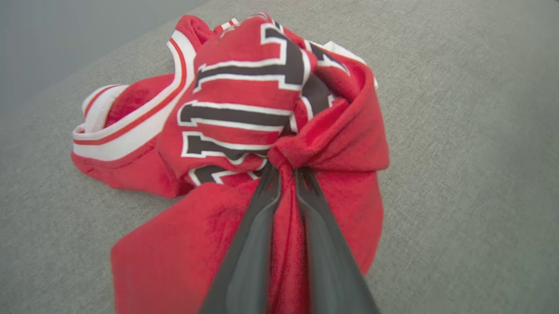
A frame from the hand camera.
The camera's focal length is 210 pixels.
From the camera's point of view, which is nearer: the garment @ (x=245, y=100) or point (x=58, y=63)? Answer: garment @ (x=245, y=100)
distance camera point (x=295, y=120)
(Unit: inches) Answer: 3.7
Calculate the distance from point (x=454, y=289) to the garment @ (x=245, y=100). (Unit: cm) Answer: 15.6
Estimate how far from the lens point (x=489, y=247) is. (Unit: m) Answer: 0.128
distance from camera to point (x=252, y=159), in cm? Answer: 10.1
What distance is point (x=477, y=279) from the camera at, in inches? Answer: 4.7
